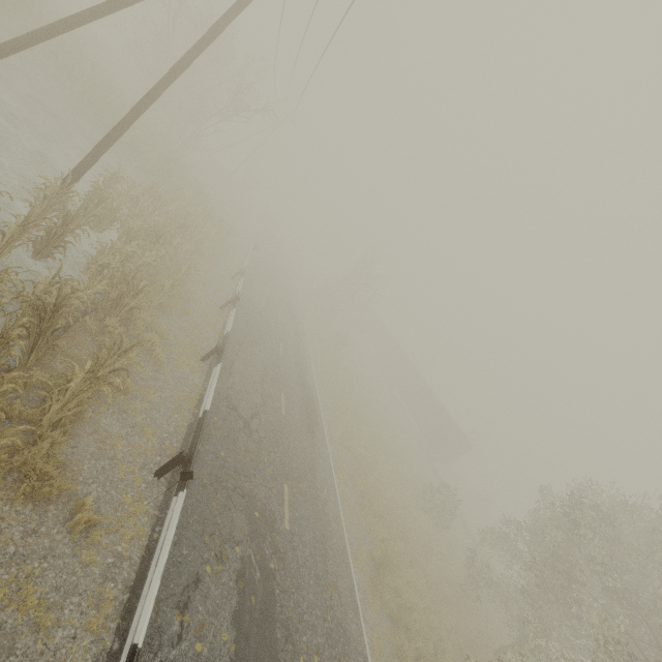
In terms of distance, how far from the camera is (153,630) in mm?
5355

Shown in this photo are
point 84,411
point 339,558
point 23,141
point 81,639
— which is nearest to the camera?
point 81,639

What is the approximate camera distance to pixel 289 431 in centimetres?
1355

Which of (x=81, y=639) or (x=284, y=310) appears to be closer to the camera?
(x=81, y=639)

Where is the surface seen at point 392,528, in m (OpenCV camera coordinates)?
(3.31, 10.61, 17.83)

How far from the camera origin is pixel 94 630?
16.0 feet

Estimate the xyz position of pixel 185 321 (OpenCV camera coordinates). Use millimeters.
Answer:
(-5595, -378, 12742)

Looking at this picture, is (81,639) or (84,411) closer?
(81,639)

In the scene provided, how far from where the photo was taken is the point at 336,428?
1941 centimetres

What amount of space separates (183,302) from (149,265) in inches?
74.1

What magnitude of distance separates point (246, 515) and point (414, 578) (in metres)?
10.8

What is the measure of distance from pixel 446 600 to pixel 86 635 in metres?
18.2

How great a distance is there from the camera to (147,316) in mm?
10203

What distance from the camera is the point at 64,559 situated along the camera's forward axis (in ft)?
16.8

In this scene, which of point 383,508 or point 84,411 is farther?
point 383,508

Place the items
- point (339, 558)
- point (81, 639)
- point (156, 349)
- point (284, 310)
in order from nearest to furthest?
point (81, 639) → point (156, 349) → point (339, 558) → point (284, 310)

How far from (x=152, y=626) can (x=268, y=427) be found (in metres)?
7.10

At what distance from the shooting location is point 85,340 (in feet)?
26.9

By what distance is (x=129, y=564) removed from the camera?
19.0 ft

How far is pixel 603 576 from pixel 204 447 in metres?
15.5

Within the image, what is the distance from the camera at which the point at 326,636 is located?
325 inches

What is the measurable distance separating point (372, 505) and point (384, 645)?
5.93m
